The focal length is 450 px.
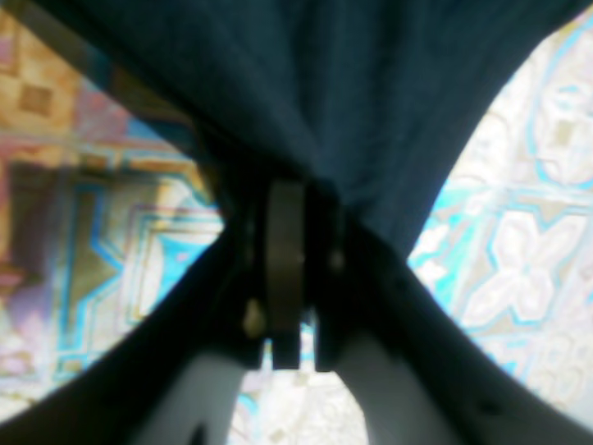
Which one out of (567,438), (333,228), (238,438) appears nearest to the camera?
(567,438)

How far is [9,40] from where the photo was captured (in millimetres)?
121

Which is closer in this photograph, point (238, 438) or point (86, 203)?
point (86, 203)

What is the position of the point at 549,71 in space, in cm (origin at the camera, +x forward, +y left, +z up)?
(20.3, -11.3, 6.7)

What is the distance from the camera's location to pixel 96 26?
0.401ft

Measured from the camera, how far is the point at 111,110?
0.137 meters

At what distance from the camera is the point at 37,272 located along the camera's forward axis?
0.469 feet

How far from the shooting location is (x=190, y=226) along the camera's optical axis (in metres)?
0.159

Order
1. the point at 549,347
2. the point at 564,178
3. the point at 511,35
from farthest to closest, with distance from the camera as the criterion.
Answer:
the point at 549,347, the point at 564,178, the point at 511,35

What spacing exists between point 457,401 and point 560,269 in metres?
0.237

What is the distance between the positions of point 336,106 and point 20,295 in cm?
12.0

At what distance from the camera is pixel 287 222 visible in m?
0.094

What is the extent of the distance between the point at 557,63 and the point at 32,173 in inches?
8.44

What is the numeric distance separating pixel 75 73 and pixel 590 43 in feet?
0.705

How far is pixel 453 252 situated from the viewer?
215mm

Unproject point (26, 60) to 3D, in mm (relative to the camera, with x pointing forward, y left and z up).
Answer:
(124, 74, 44)

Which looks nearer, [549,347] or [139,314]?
[139,314]

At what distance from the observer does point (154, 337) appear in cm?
6.8

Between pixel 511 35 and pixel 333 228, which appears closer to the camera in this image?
pixel 333 228

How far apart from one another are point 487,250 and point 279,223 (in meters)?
0.165

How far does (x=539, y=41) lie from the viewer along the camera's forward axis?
0.180 metres

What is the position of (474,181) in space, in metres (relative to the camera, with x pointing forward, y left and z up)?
(0.205, -0.081, 0.018)

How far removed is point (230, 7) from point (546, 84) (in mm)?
152
